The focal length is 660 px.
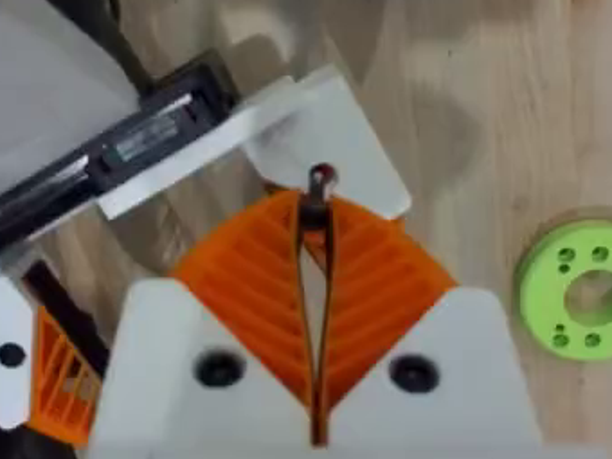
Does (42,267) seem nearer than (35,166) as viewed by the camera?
No

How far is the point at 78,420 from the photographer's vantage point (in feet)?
0.851

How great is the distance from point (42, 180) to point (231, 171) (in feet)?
0.684

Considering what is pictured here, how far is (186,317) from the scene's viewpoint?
0.154 meters

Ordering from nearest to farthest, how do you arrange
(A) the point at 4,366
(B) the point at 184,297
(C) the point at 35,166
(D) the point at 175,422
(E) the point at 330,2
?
(D) the point at 175,422 → (B) the point at 184,297 → (C) the point at 35,166 → (A) the point at 4,366 → (E) the point at 330,2

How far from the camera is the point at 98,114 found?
0.189m

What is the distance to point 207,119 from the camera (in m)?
0.203

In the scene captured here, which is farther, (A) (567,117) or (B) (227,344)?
(A) (567,117)

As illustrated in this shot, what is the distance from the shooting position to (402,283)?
0.550ft

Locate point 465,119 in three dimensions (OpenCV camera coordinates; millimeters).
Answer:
(95, -66, 391)

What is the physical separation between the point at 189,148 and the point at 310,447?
0.360 ft

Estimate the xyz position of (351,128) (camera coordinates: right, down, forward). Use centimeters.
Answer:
(1.5, -3.4, 21.9)

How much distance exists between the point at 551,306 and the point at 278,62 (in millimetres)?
223

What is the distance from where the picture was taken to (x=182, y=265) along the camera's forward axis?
0.560 feet

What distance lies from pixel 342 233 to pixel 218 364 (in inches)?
2.07

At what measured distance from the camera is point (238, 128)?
0.203m

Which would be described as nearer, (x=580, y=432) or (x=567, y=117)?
(x=567, y=117)

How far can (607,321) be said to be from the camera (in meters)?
0.413

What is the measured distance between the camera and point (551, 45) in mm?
375

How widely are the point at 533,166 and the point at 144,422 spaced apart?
0.327 meters

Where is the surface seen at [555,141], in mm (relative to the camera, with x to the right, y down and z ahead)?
(149, -53, 394)

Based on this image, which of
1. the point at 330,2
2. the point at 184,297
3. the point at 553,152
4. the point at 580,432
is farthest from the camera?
the point at 580,432

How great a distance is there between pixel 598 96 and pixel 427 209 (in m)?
0.119
